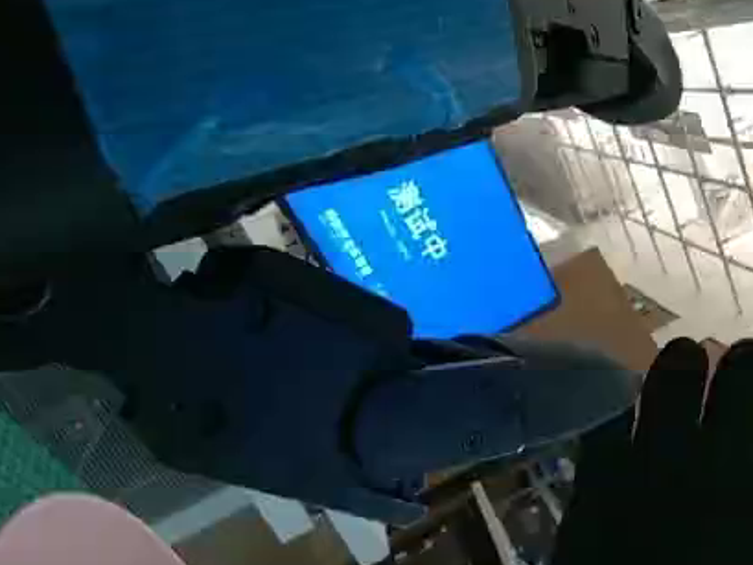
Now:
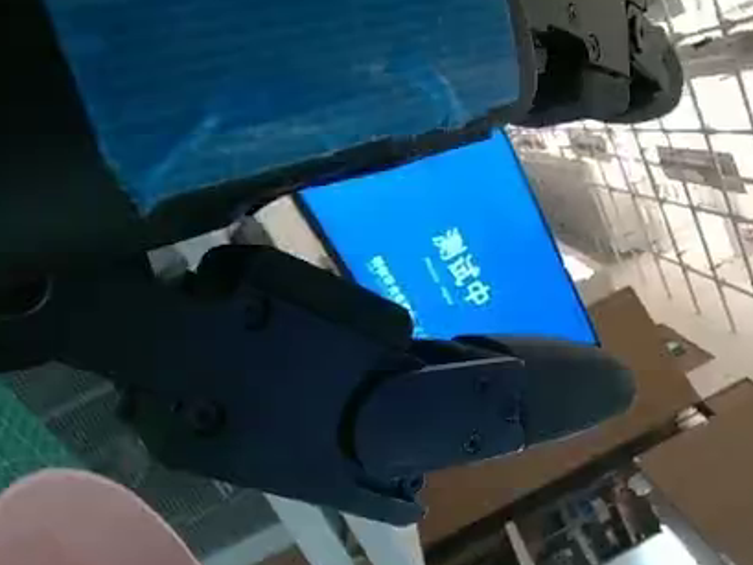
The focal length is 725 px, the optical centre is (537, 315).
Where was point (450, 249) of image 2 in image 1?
[406, 202]
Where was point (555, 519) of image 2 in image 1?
[520, 479]
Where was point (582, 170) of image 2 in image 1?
[549, 129]
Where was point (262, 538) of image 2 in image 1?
[220, 500]
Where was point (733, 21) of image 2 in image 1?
out of view
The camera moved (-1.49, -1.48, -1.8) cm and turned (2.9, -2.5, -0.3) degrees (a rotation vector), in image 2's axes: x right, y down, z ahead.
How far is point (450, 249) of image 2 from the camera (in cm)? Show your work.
Match in image 1: (406, 202)
Lens distortion: small
Without the rotation = (406, 202) rotated by (-2.9, 2.5, 0.3) degrees = (440, 239)
Shift in x = 440 - 450 = -10 px
Pixels from centre = 440 - 537 = -97 px
Depth = (focal length * move right - pixels from centre * move ahead) / shift = (725 * (-1.49) - (-97) * (-1.8)) / (-10) = (-1080.25 - 174.6) / (-10) = -1254.85 / (-10) = 125.5 cm
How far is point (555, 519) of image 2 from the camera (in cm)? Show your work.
Match in image 1: (520, 479)
Lens distortion: small
Without the rotation = (520, 479) rotated by (-2.9, 2.5, 0.3) degrees = (551, 518)
Shift in x = 551 - 555 = -4 px, too small to triangulate
Estimated depth ~ 360.5 cm
